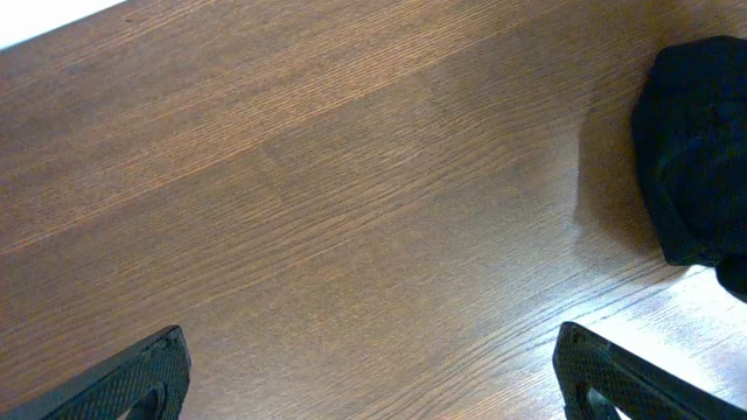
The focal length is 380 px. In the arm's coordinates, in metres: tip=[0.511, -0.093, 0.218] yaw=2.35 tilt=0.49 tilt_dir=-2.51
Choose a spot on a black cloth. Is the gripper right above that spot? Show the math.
Black cloth: pixel (689, 121)
Going straight down, the gripper lands at: (353, 258)
Offset right in the picture ≈ 0.267 m
Offset up in the picture ≈ 0.113 m
Picture right, in the arm's axes = (cos(yaw), sin(yaw)) = (cos(2.35), sin(2.35)) = (-0.703, 0.711)
Picture up, in the arm's axes = (-sin(yaw), cos(yaw)) = (-0.711, -0.703)
Move = offset right · picture right + offset up · picture up = 0.267 · (-0.703, 0.711) + 0.113 · (-0.711, -0.703) = (-0.268, 0.110) m
Goal = tip + move = (0.511, -0.093) + (-0.268, 0.110) = (0.243, 0.017) m
Distance to move = √((-0.268)² + 0.110²) = 0.290 m
Lined up (within 0.02 m)? 0.290 ≥ 0.02, so no
